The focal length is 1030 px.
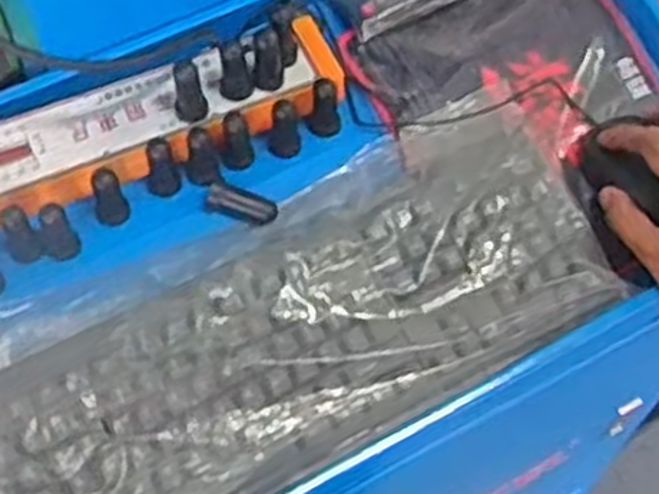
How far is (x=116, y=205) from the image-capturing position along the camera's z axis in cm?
68.9

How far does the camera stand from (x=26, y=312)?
2.160ft

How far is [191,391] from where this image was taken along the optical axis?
0.641m

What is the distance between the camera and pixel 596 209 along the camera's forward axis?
2.415ft

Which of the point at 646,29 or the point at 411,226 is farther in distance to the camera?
the point at 646,29

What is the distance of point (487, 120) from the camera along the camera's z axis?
2.429 feet

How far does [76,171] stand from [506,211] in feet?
0.956

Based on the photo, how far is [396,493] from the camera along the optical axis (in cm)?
145.2

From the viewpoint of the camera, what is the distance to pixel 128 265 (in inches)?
27.36

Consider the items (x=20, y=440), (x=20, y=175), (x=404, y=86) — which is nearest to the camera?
(x=20, y=440)

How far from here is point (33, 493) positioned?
610mm

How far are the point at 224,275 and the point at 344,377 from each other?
0.101m

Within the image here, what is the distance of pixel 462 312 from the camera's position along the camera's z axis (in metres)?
0.686

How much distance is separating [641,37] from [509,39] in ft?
0.328

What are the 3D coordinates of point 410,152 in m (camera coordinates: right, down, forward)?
(0.057, -0.067, 0.724)

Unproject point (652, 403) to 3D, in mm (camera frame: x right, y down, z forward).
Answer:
(363, 175, 1162)

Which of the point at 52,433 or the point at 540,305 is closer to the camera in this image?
the point at 52,433

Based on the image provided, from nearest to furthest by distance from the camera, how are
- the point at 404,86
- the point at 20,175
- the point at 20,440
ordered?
the point at 20,440, the point at 20,175, the point at 404,86

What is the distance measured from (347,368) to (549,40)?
0.310 m

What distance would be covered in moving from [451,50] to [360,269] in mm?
200

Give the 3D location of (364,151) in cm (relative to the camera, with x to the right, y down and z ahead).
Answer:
(2.5, -6.7, 72.2)

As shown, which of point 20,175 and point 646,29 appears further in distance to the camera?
point 646,29

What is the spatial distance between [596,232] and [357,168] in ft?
0.571
